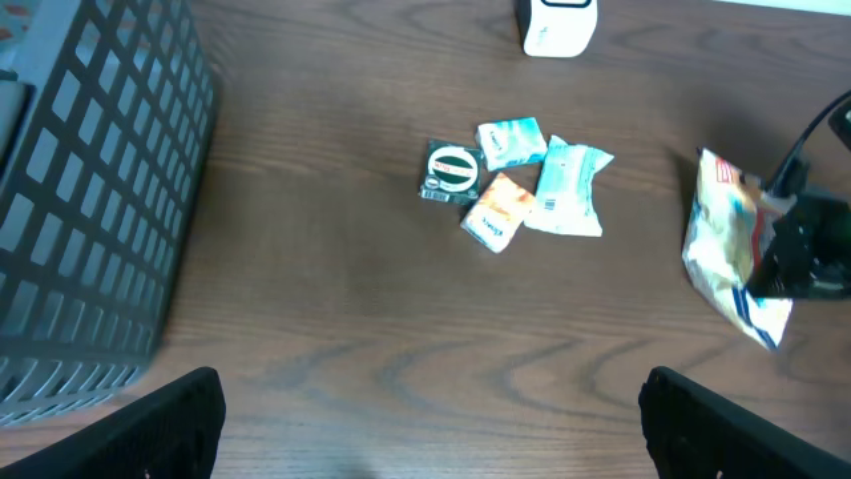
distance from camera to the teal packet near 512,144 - 0.49 m
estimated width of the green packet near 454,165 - 0.06 m
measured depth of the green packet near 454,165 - 0.48 m
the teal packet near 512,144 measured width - 0.07 m
